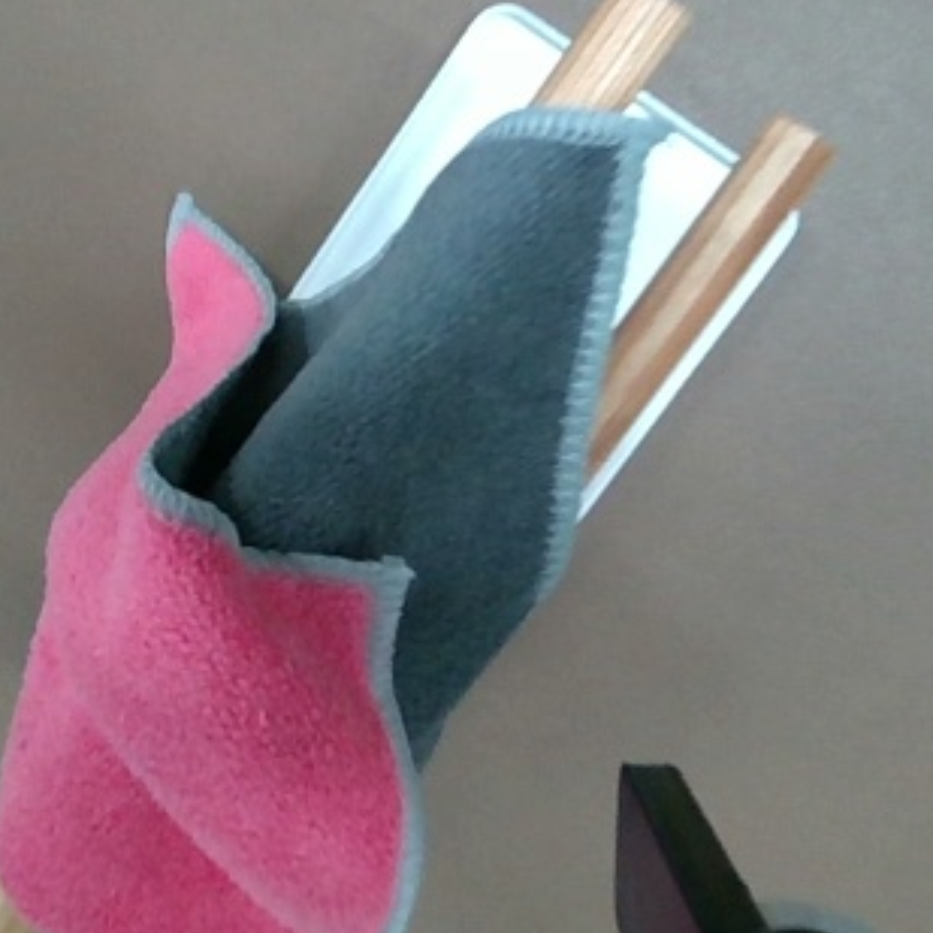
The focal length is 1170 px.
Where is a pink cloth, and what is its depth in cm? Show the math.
Pixel: (203, 819)
Opposite edges: (50, 580), (390, 650)
Span in pixels = √((390 - 50)² + (650 - 580)²) = 347 px
Physical span ≈ 6.4 cm
Depth = focal length · physical span / span in pixels = 1170 · 6.4 / 347 = 21.6 cm
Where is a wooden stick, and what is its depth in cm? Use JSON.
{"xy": [768, 185], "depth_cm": 22.3}
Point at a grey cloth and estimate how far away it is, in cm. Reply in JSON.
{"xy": [406, 421], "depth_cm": 20.9}
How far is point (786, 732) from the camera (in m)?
0.34
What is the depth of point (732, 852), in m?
0.35
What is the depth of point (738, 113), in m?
0.32
